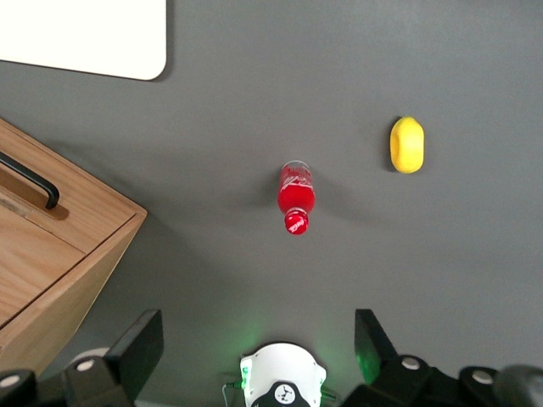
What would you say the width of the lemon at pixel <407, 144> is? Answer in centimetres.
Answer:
5.1 centimetres
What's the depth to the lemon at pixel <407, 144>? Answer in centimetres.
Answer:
47.6 centimetres
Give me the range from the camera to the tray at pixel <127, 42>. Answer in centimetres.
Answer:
47.8 centimetres
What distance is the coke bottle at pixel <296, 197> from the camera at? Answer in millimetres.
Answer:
420 millimetres
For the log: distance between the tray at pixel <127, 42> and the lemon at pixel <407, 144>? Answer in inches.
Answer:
17.3 inches
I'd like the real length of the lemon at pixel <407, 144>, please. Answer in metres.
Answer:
0.084 metres
